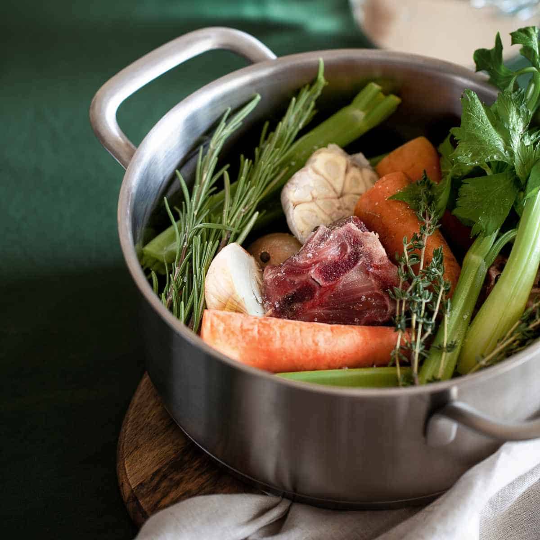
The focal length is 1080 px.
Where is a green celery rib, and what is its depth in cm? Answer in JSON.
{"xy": [300, 151], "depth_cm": 64.1}
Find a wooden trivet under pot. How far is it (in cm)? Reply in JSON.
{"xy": [163, 460], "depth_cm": 53.7}
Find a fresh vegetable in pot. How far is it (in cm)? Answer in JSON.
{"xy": [294, 342], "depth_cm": 52.0}
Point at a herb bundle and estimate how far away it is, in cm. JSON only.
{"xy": [236, 207], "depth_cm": 58.9}
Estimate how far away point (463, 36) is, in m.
0.821
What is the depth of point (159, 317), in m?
0.476
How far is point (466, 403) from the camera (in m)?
0.460
